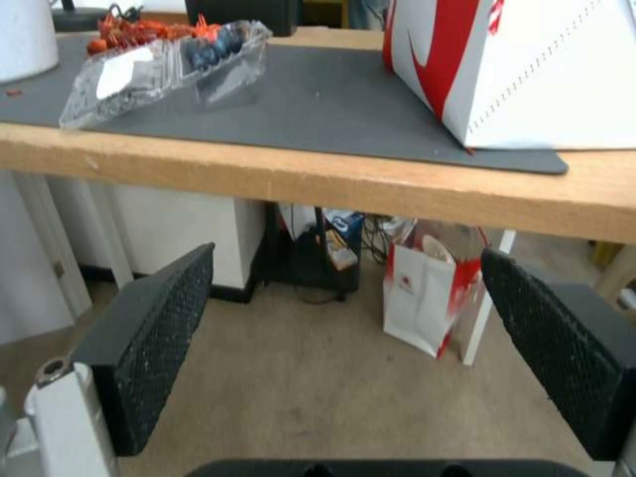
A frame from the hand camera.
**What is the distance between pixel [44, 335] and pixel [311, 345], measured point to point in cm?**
The distance from pixel [44, 335] to pixel [311, 345] is 99.3 centimetres.

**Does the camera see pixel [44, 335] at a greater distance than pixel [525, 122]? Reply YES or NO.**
YES

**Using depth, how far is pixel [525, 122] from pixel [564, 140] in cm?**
Measured point to point, pixel [525, 122] and pixel [564, 140] are 4.3 centimetres apart.

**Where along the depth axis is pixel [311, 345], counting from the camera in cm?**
The range from the camera to pixel [311, 345] is 115.2 centimetres.

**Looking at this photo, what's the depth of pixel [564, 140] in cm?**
The depth of pixel [564, 140] is 28.0 centimetres.

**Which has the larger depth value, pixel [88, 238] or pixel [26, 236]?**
Of pixel [88, 238] and pixel [26, 236], the one with the larger depth is pixel [88, 238].

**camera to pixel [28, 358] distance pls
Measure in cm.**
Pixel [28, 358] lies at roughly 111.6 centimetres from the camera.

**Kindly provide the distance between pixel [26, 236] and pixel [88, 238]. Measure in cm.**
Between pixel [26, 236] and pixel [88, 238], the distance is 21.7 centimetres.

